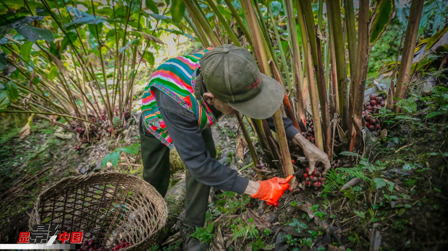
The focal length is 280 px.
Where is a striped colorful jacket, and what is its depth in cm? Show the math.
Pixel: (177, 90)
Edge pixels: (159, 140), (189, 55)
Span in pixels = √((189 - 159)² + (140 - 55)²) = 90 px
Real span ≈ 31.5 cm
Distance = focal length · real span / span in pixels = 280 · 31.5 / 90 = 98.0 cm
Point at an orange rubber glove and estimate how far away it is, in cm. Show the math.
Pixel: (272, 189)
Edge pixels: (252, 197), (292, 178)
Span in pixels = √((292 - 252)² + (197 - 178)²) = 44 px
Real span ≈ 16.1 cm
Distance = focal length · real span / span in pixels = 280 · 16.1 / 44 = 102.5 cm
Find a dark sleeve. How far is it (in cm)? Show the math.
Pixel: (196, 147)
Edge pixels: (155, 91), (239, 193)
Span in pixels = √((239 - 155)² + (193 - 91)²) = 132 px
Real span ≈ 45.1 cm
Distance = focal length · real span / span in pixels = 280 · 45.1 / 132 = 95.7 cm
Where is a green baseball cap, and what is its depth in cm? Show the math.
Pixel: (240, 82)
Edge pixels: (203, 54), (276, 109)
Span in pixels = √((276 - 203)² + (109 - 54)²) = 91 px
Real span ≈ 27.5 cm
Distance = focal length · real span / span in pixels = 280 · 27.5 / 91 = 84.6 cm
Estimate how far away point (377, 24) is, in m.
1.09
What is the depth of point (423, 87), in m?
1.12
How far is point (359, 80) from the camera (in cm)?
92.3
